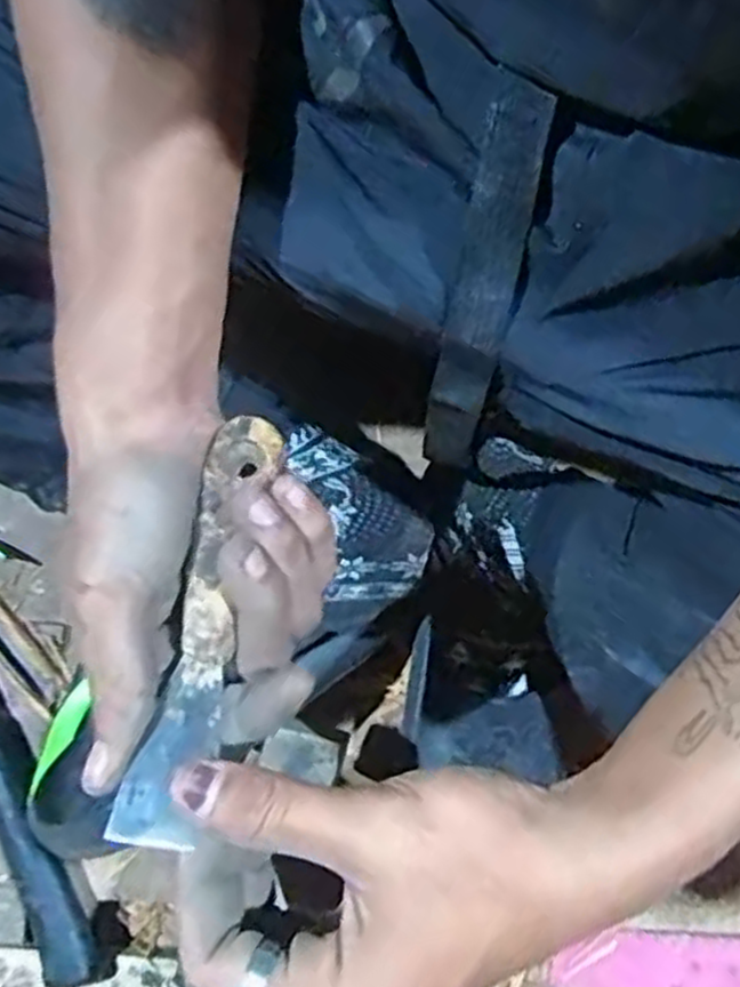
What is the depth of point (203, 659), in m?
0.287
